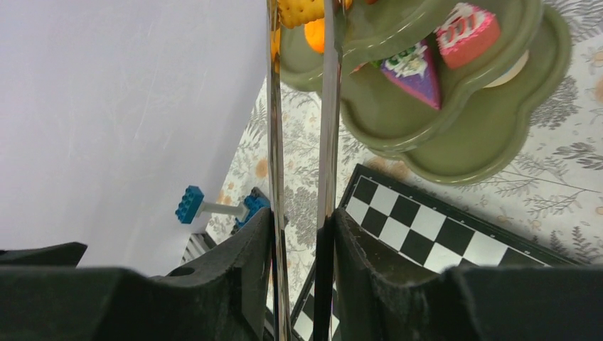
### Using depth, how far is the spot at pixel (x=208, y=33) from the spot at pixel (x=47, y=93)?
Approximately 31.6cm.

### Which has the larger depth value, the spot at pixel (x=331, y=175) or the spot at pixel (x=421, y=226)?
The spot at pixel (x=421, y=226), by depth.

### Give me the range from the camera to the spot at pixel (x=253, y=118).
The camera is 72.9cm from the spot at pixel (x=253, y=118).

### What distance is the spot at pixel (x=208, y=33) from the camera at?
I'd say 65.5cm.

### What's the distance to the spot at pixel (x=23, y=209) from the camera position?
I'd say 56.9cm.

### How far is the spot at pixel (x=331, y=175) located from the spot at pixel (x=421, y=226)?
Approximately 31.6cm.

